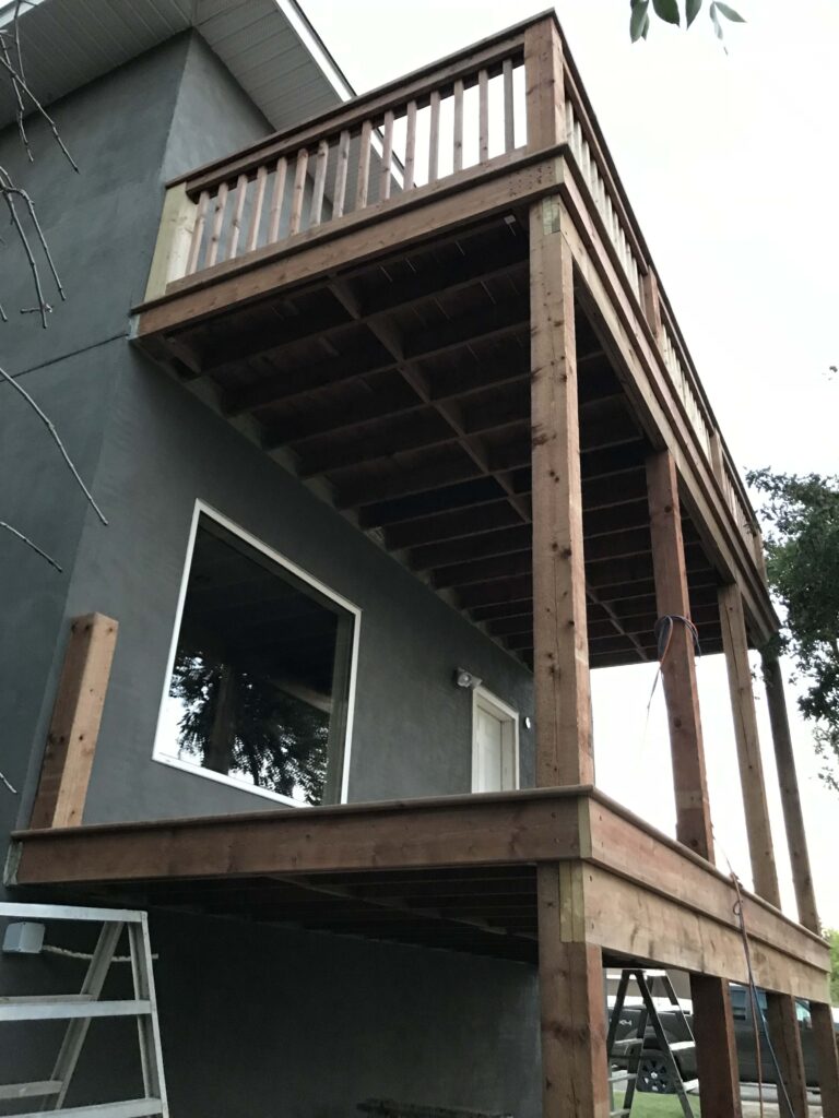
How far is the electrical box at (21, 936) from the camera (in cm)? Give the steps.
Edge pixels: (3, 938), (44, 938)
Actual span ~ 16.9 cm
Span in pixels = 44 - 3 = 41 px
Focal length ~ 900 px
Distance from the camera = focal length * actual span / span in pixels = 900 * 16.9 / 41 = 371.0 cm
